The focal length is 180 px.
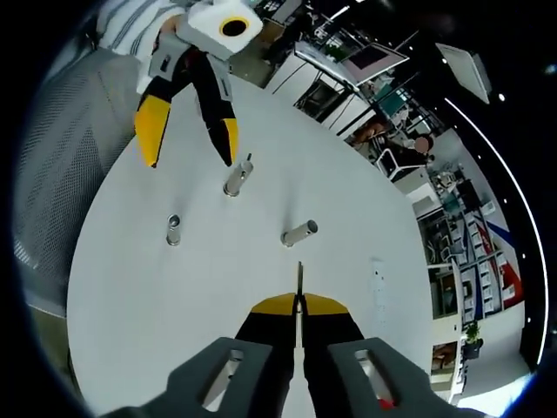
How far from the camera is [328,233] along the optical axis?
0.370 meters

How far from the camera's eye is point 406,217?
2.492ft

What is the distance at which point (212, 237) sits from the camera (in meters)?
0.231

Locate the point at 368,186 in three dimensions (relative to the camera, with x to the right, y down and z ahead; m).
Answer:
(0.270, -0.093, 0.594)

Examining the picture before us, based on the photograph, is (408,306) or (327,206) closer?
(327,206)

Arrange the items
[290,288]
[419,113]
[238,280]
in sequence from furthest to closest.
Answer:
1. [419,113]
2. [290,288]
3. [238,280]

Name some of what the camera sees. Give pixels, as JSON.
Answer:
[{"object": "held cotter", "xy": [300, 277]}]

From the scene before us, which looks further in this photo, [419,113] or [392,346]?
[419,113]

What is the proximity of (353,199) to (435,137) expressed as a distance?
6108 millimetres

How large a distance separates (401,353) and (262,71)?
11.951 ft

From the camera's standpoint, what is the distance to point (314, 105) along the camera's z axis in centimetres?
227.8

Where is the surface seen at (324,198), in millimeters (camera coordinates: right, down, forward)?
(76, -35, 411)

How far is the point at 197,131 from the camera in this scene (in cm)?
28.5

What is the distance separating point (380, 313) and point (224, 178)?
0.456 m

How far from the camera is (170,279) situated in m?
0.175

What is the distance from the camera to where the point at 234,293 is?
8.51 inches

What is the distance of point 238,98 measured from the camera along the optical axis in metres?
0.392

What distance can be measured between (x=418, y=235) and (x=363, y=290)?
2.179ft
